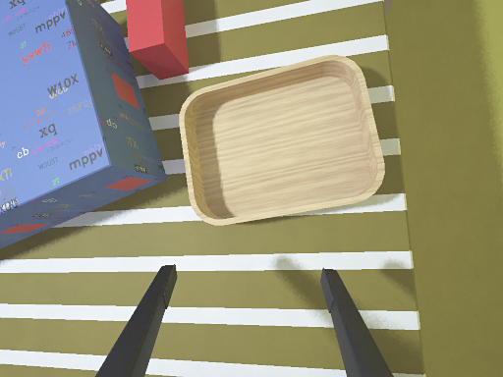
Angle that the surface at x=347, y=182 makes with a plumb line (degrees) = 90
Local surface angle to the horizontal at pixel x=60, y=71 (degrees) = 0
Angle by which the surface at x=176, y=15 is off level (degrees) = 90
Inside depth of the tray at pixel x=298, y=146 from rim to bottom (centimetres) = 2.1
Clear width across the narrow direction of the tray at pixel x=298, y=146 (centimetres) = 9.3
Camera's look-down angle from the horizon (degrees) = 77
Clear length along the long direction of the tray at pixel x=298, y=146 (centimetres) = 12.3
